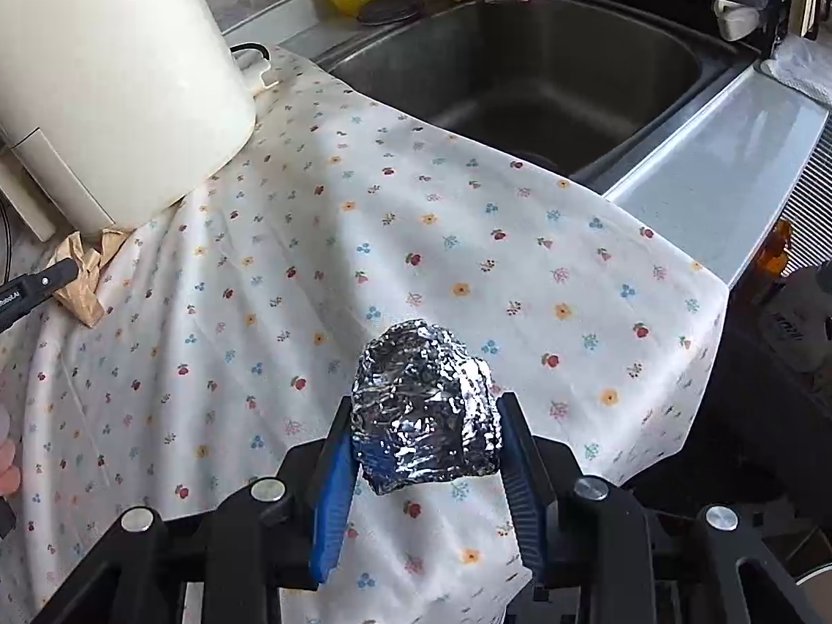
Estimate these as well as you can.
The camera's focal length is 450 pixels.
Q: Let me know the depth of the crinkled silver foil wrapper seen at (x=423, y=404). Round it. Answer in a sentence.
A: In this image, the depth of the crinkled silver foil wrapper seen at (x=423, y=404) is roughly 10 cm.
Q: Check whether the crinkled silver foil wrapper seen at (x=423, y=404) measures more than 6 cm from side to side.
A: no
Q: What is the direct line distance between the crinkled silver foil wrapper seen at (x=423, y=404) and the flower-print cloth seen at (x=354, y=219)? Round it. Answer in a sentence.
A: The distance of the crinkled silver foil wrapper seen at (x=423, y=404) from the flower-print cloth seen at (x=354, y=219) is about 17 cm.
